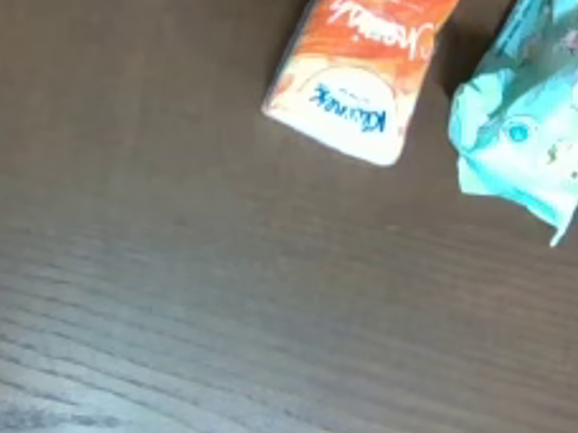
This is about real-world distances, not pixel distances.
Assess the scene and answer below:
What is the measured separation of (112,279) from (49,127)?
0.066 meters

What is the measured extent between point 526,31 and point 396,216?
8.2 cm

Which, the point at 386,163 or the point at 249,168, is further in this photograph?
the point at 249,168

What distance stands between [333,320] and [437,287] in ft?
0.137

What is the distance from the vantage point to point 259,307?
1.076ft

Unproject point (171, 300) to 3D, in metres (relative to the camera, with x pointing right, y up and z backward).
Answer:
(-0.048, -0.033, -0.326)

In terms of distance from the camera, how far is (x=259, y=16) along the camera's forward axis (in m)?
0.323

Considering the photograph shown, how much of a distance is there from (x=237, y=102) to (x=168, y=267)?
70 millimetres

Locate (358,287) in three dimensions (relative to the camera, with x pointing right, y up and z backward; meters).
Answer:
(0.026, -0.027, -0.330)

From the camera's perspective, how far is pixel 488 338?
334 millimetres

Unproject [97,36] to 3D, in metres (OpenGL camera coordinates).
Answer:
(-0.076, 0.072, -0.319)

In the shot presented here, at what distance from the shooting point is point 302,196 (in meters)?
0.327

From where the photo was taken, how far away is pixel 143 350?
0.326 m

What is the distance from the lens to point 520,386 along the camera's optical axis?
33.5cm

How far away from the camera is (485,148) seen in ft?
0.949

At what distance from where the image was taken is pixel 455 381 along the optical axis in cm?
33.4

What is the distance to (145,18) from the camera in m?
0.320

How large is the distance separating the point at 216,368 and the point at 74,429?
6.3 centimetres

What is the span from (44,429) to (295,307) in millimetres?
113

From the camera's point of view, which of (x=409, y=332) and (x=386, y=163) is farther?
(x=409, y=332)
